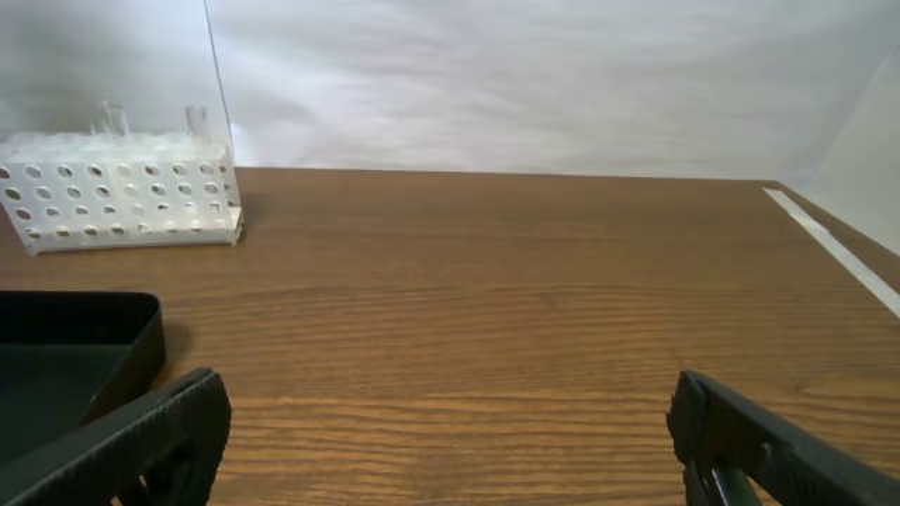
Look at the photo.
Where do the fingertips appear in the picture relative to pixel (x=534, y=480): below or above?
above
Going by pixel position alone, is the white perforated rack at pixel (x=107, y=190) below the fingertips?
no
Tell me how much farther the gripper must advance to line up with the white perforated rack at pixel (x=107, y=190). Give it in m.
0.279 metres
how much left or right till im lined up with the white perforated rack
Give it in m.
0.320 metres to the left
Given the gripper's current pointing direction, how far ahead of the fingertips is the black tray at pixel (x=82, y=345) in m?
0.150 metres
